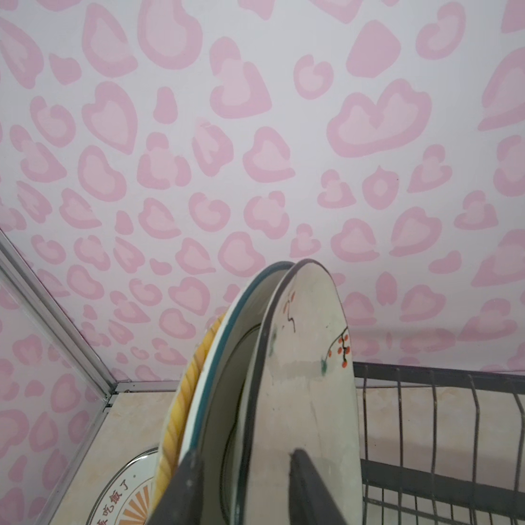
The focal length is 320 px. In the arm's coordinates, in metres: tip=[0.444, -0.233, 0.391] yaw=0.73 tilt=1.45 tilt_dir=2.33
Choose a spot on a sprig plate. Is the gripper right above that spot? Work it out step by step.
Sprig plate: pixel (306, 385)
Spot straight below the gripper: (245, 480)
Offset right in the picture ≈ 0.024 m
Offset up in the picture ≈ 0.070 m
Picture right, in the arm's axes = (cos(yaw), sin(yaw)) = (cos(0.73), sin(0.73)) = (0.745, 0.667)
Picture up, in the arm's axes = (-sin(yaw), cos(yaw)) = (-0.667, 0.745)
Move = offset right × picture right + offset up × picture up = 0.024 × (0.745, 0.667) + 0.070 × (-0.667, 0.745) = (-0.029, 0.068) m
New position = tip + move = (0.444, -0.233) + (-0.029, 0.068) = (0.415, -0.165) m
Length of the move = √((-0.029)² + 0.068²) = 0.074 m
Lined up (within 0.02 m)? 0.074 ≥ 0.02, so no
